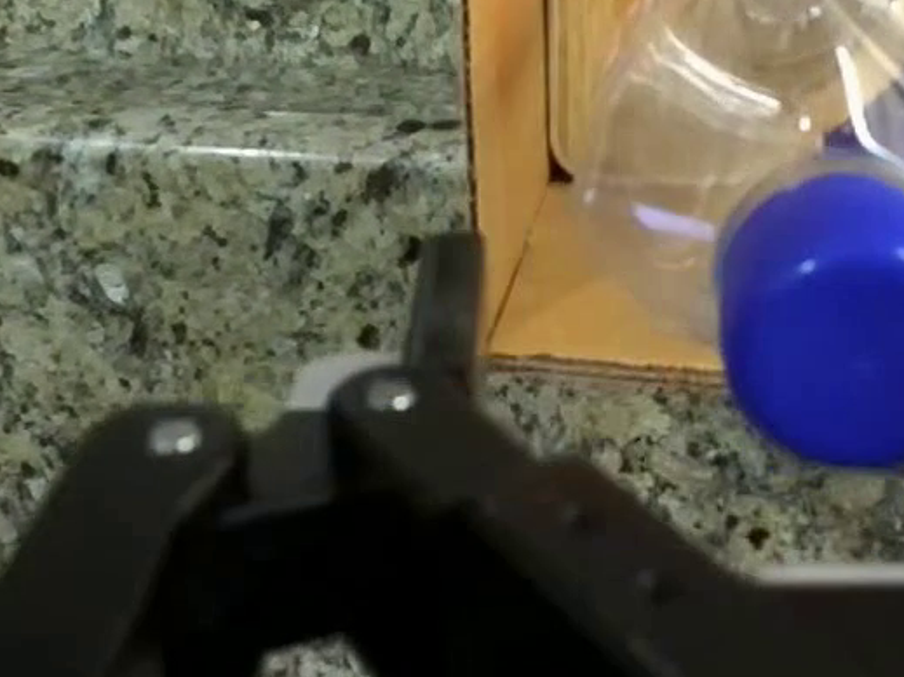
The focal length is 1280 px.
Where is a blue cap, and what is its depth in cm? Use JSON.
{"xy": [857, 333], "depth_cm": 13.7}
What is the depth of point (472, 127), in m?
0.22
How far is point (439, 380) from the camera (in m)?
0.12
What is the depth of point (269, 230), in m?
0.40
